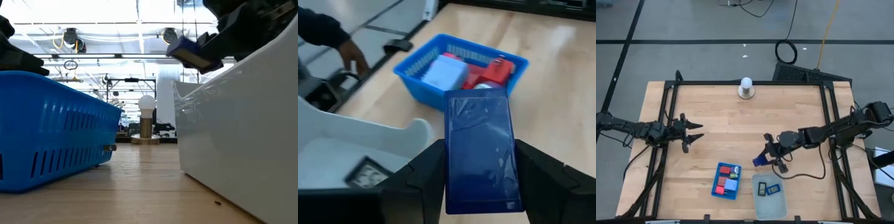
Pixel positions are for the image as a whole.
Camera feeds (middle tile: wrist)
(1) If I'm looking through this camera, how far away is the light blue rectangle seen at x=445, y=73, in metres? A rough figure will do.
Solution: Maybe 0.26m.
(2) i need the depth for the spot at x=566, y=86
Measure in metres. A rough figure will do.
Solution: Its depth is about 0.30m.
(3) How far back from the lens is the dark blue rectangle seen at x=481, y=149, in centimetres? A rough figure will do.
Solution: Close to 9cm.
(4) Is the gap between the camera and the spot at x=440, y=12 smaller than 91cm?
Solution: Yep
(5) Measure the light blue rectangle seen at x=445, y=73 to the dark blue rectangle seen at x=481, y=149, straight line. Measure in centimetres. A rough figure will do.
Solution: ~18cm
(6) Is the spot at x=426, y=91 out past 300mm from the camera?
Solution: Nope
